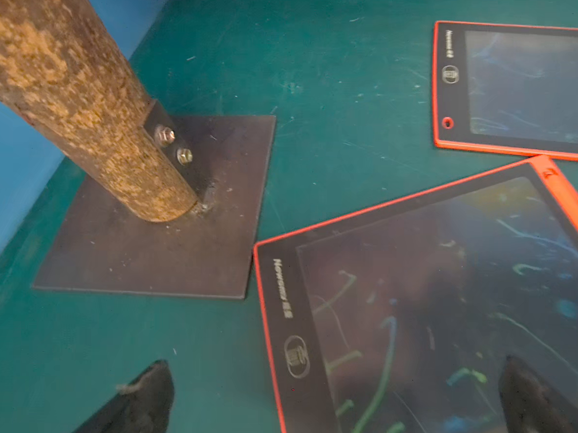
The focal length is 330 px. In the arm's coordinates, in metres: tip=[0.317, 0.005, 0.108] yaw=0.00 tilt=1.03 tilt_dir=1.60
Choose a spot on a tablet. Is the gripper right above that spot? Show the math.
Tablet: pixel (460, 276)
Going straight down, the gripper lands at: (345, 381)
Offset right in the image ≈ 0.071 m
Offset up in the image ≈ 0.051 m
Image right, in the arm's axes = (cos(yaw), sin(yaw)) = (cos(0.00), sin(0.00)) = (1.000, 0.000)
Image up, in the arm's axes = (-sin(yaw), cos(yaw)) = (0.000, 1.000)
Move = offset right × image right + offset up × image up = 0.071 × (1.000, 0.000) + 0.051 × (0.000, 1.000) = (0.071, 0.051) m
Goal = tip + move = (0.317, 0.005) + (0.071, 0.051) = (0.388, 0.056) m
Length of the move = √(0.071² + 0.051²) = 0.087 m
Lined up (within 0.02 m)? 0.087 ≥ 0.02, so no
